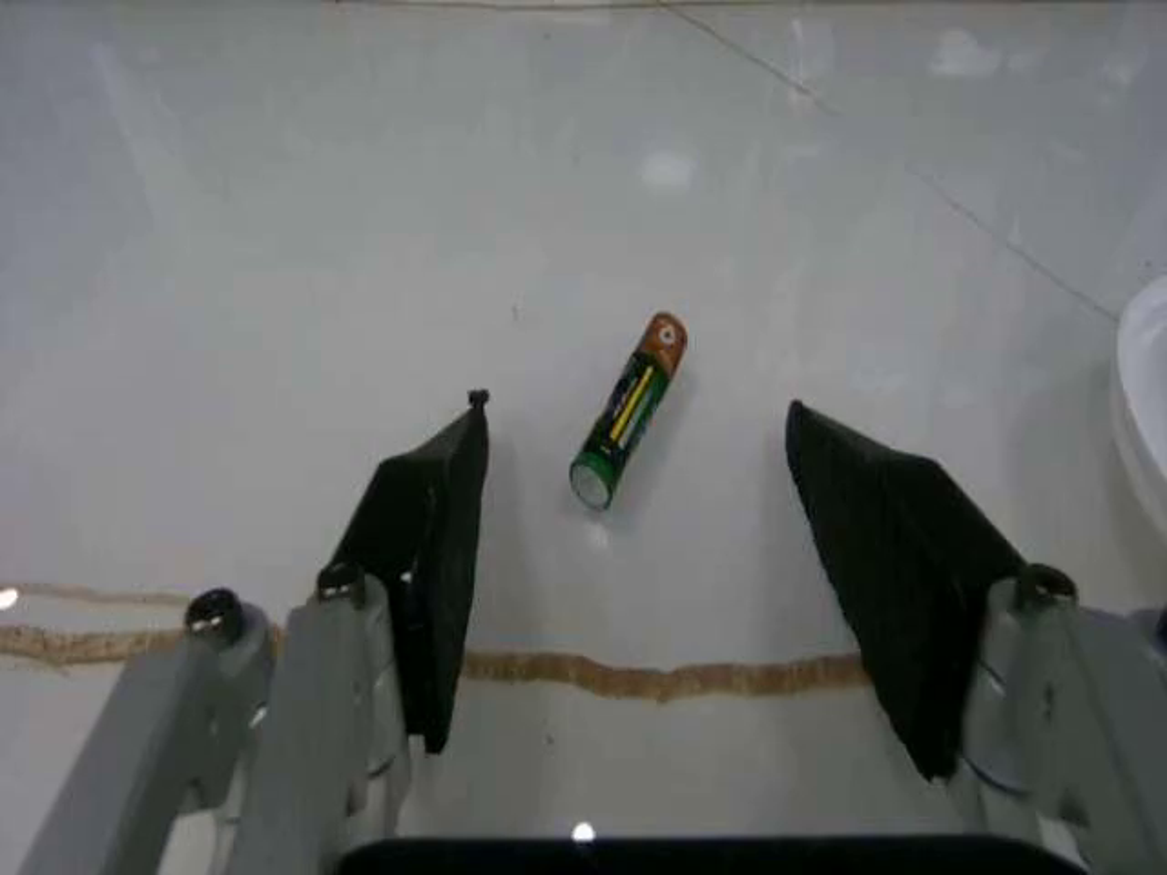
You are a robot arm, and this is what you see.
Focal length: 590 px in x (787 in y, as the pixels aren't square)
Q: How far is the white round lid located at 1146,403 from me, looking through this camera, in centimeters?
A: The camera is 12.0 centimeters from the white round lid located at 1146,403.
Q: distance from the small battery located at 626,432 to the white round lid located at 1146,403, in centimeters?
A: roughly 10.8 centimeters
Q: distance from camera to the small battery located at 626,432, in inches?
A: Somewhere near 4.6 inches.
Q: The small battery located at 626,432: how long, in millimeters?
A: I'd say 41 millimeters.
